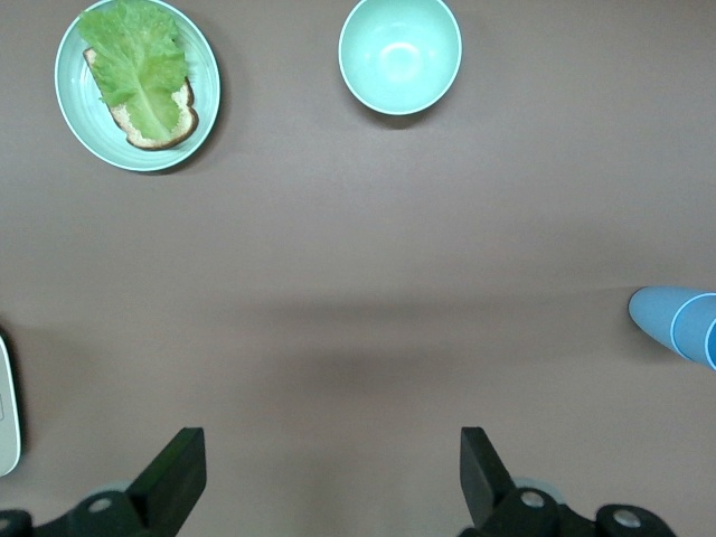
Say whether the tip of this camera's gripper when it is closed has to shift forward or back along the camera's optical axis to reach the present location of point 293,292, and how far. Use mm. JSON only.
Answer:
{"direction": "forward", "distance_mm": 415}

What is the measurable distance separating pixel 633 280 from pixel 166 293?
62.1 cm

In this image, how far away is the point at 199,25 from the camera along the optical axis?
1.724 feet

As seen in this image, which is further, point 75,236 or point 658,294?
point 75,236

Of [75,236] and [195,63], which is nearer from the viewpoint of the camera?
[195,63]

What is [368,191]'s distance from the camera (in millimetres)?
553

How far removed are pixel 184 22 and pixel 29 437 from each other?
2.024ft

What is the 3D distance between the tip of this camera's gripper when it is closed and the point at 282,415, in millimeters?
479

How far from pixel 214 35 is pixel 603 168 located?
509 millimetres

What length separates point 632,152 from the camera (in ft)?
1.750

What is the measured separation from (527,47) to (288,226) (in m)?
0.365

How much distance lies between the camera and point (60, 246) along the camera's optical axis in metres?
0.579

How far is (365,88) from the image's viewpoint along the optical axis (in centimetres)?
51.7

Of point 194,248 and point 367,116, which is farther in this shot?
point 194,248

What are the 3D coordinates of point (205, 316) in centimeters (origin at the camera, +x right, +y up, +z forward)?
(-21.3, -5.8, 58.9)

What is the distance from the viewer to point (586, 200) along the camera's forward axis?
1.789 feet

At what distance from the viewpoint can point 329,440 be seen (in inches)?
24.23

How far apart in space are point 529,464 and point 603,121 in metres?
0.470

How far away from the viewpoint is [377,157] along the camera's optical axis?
545 mm

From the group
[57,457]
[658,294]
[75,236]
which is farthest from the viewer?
[57,457]

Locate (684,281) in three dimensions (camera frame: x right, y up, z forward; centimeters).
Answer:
(42.0, -1.0, 55.9)

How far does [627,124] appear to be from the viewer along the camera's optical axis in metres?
0.528

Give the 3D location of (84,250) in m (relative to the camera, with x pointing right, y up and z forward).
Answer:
(-0.372, 0.031, 0.578)

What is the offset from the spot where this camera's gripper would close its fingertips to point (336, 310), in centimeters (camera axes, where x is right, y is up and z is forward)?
(-2.4, 1.3, 41.7)

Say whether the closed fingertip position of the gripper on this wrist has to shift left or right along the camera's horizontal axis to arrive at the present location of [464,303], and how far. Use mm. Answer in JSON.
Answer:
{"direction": "right", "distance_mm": 147}

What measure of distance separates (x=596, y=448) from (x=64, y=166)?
0.816 m

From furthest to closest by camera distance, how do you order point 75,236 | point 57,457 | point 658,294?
point 57,457 > point 75,236 > point 658,294
